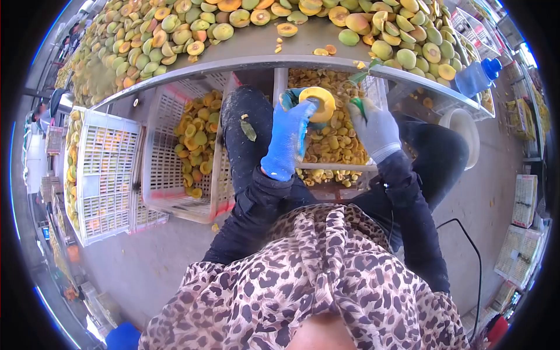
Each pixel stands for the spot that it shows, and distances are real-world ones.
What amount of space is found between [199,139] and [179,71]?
35.6cm

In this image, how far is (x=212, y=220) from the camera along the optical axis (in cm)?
49.3

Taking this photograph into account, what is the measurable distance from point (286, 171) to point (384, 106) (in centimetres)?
40.4

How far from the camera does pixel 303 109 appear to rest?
0.255 metres

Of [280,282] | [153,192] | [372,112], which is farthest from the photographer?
[153,192]

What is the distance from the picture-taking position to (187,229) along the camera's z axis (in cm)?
81.6

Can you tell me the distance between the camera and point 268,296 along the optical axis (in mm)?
146

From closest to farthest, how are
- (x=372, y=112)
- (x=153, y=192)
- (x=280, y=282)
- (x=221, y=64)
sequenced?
1. (x=280, y=282)
2. (x=372, y=112)
3. (x=221, y=64)
4. (x=153, y=192)

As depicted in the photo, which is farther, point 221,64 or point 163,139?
point 163,139

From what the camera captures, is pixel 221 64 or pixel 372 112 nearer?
pixel 372 112

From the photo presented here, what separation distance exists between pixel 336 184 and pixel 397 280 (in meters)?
0.630

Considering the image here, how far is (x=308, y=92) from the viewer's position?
269 millimetres

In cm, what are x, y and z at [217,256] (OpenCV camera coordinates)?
(-11.2, 14.0, 26.4)

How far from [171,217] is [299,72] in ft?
3.254

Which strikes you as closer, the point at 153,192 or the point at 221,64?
the point at 221,64

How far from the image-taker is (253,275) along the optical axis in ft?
0.558

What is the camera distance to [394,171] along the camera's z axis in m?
0.238

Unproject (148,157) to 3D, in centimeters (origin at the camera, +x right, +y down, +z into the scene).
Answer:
(-51.8, -5.8, 53.9)

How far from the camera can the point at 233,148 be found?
1.265 ft

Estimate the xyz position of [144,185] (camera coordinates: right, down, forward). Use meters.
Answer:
(-0.531, 0.050, 0.526)

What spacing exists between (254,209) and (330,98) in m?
0.213

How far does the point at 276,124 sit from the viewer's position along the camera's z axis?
0.273 metres

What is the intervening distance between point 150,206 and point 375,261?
69.1 centimetres
